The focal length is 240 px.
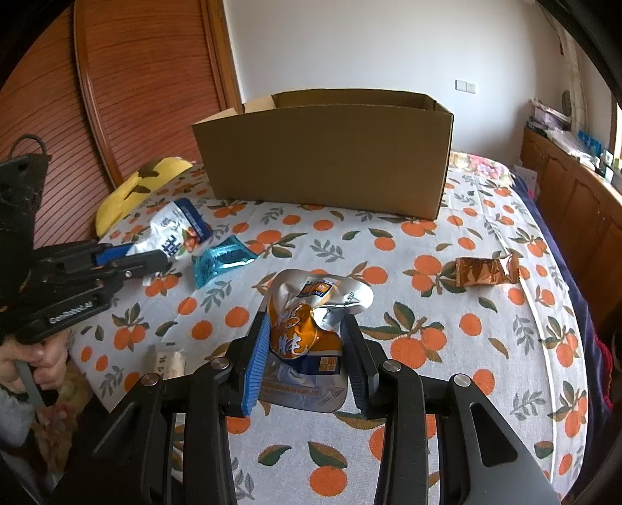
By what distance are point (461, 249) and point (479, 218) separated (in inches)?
2.98

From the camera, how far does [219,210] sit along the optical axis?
0.310 metres

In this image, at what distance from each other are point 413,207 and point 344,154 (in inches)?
3.67

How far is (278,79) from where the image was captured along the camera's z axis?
165.5 cm

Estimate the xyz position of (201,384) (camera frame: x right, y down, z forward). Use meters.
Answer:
(-0.034, 0.042, 0.065)

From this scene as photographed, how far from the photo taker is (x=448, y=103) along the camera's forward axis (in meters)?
1.329

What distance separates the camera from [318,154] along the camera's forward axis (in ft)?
0.764

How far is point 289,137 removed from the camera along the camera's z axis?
0.748 feet

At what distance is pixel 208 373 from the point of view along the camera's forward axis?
2.78 inches

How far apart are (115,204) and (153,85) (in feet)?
1.735

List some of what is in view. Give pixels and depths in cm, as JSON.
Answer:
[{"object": "crumpled silver-and-orange snack pouch", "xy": [311, 322], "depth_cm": 11.0}, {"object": "teal packet", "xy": [220, 260], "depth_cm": 20.8}, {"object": "brown wrapper", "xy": [485, 269], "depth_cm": 16.2}, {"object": "small white packet", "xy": [167, 359], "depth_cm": 14.1}]

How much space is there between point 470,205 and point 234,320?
308 mm

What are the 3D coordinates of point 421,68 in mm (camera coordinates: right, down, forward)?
(884, -1423, 1221)

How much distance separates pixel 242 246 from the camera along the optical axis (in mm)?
229

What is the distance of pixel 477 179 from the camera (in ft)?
1.006

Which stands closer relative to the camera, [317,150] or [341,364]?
[341,364]

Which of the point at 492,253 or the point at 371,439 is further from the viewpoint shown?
the point at 492,253

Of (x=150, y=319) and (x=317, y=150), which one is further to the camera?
(x=317, y=150)
